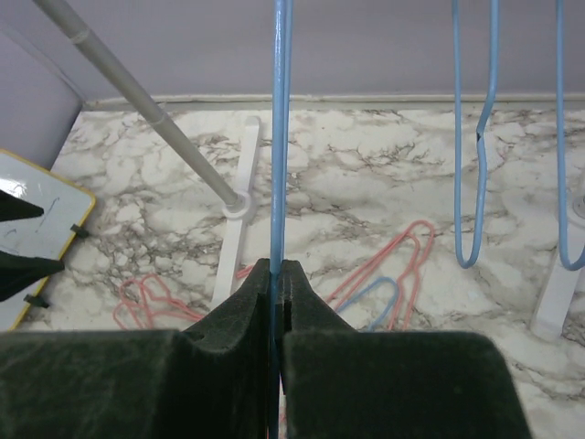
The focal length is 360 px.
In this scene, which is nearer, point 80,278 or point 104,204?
point 80,278

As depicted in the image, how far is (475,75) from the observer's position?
0.58m

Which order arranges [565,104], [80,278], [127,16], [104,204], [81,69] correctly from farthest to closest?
[81,69] → [104,204] → [80,278] → [127,16] → [565,104]

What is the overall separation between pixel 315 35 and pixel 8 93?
66.1 centimetres

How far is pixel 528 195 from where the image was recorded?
52.4 centimetres

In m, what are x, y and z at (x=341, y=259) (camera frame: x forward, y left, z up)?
(0.561, -0.073, -0.059)

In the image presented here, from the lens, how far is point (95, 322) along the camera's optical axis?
0.63 meters

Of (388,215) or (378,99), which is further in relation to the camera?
(378,99)

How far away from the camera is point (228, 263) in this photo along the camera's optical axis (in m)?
0.59

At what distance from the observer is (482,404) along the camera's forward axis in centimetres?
3.0

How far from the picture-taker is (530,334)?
456 mm

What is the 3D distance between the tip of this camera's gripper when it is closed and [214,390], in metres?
0.10

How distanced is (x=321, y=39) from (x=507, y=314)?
497 mm

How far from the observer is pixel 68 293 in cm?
67.3

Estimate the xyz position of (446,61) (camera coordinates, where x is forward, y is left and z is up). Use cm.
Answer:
(57.3, -24.5, 25.6)

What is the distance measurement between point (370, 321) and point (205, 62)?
1.850 ft

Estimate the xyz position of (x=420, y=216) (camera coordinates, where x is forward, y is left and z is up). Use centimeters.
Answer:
(55.4, -19.4, 0.7)

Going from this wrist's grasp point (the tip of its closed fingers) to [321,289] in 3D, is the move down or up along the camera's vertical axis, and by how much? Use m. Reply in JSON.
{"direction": "down", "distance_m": 0.086}

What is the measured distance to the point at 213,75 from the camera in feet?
2.38

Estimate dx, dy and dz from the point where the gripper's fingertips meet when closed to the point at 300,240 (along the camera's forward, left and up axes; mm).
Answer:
(442, -17, -13)

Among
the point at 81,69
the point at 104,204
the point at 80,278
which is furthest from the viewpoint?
the point at 81,69

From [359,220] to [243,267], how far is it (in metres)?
0.20

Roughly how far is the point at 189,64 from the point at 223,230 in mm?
346

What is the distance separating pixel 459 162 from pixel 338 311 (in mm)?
298

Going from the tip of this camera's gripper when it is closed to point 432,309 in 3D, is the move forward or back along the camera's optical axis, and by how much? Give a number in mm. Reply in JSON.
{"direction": "forward", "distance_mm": 349}

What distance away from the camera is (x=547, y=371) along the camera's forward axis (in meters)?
0.44

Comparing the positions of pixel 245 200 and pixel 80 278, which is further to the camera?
pixel 80 278
